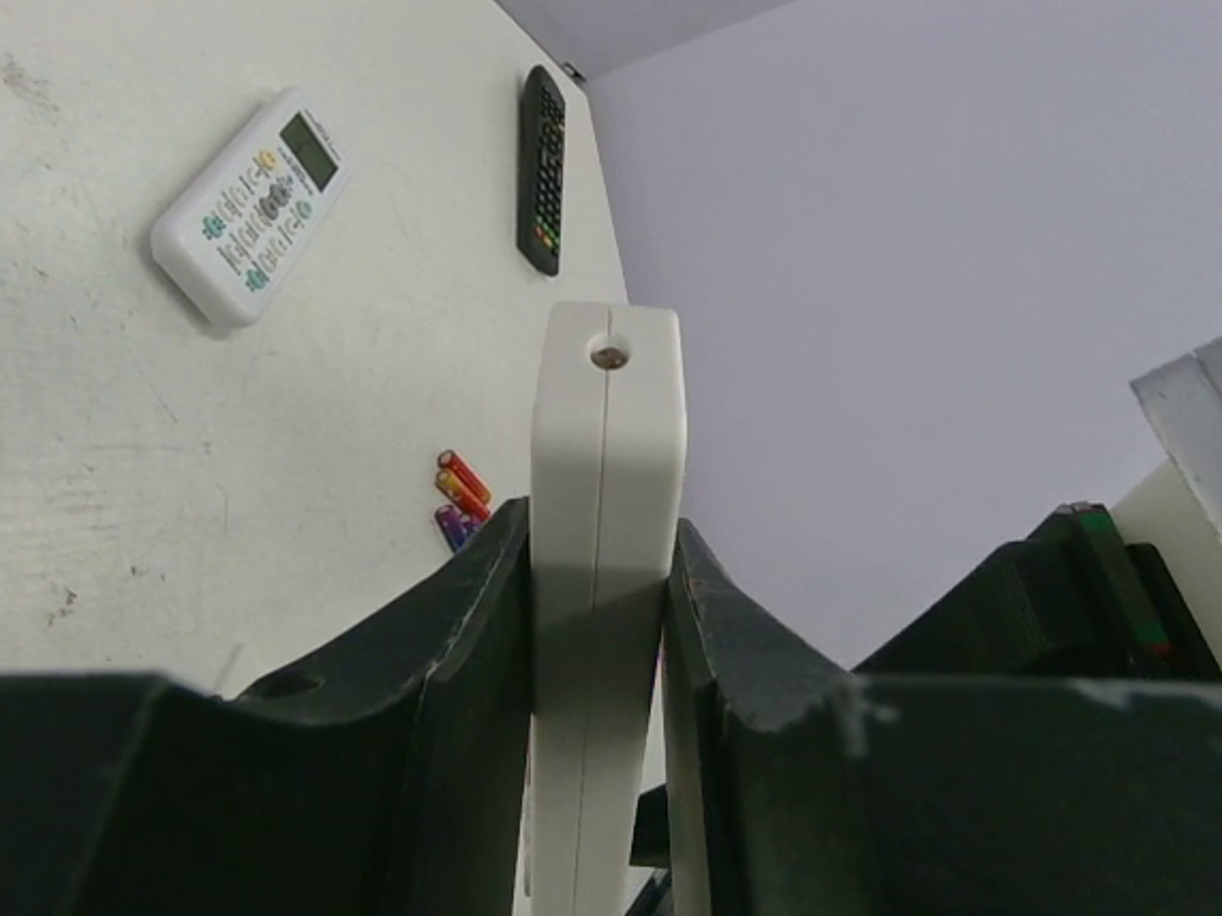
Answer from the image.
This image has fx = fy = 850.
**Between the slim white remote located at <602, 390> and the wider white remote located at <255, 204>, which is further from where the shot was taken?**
The wider white remote

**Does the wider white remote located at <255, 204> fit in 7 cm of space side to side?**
Yes

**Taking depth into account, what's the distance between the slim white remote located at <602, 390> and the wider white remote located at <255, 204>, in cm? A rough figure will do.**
29 cm

